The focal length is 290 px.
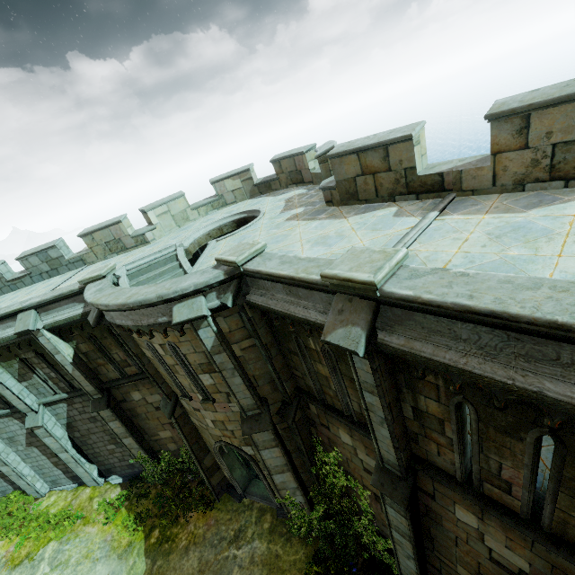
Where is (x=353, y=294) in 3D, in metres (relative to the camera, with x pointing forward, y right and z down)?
(4.43, 1.02, 0.10)

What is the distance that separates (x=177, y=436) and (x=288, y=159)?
14.2m

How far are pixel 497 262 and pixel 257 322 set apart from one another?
211 inches

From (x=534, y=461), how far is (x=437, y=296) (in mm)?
2936

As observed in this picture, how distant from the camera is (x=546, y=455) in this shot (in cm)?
555

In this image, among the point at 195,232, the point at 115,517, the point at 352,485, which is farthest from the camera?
the point at 115,517

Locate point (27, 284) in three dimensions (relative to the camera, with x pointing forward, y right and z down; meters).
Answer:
(14.48, -13.10, -0.16)

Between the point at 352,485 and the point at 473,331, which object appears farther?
the point at 352,485

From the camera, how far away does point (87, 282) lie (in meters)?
10.1

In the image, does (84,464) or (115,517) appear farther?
(84,464)

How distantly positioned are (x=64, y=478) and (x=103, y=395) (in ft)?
25.0

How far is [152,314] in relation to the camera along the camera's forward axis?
289 inches

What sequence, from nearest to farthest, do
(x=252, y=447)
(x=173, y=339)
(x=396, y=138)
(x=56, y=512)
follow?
(x=396, y=138), (x=173, y=339), (x=252, y=447), (x=56, y=512)

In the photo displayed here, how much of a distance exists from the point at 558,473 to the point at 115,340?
1318 centimetres

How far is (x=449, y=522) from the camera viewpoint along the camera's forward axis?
6449 millimetres

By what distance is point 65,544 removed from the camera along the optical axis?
42.3ft

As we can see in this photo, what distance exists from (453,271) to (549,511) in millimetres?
4047

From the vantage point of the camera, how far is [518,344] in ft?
10.3

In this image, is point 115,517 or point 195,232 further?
point 115,517

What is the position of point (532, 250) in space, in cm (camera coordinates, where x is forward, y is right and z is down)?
(381, 325, -49)

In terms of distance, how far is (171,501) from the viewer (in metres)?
13.2

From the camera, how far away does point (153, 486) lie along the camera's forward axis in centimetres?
1437

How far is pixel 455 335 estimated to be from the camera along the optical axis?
12.0 feet
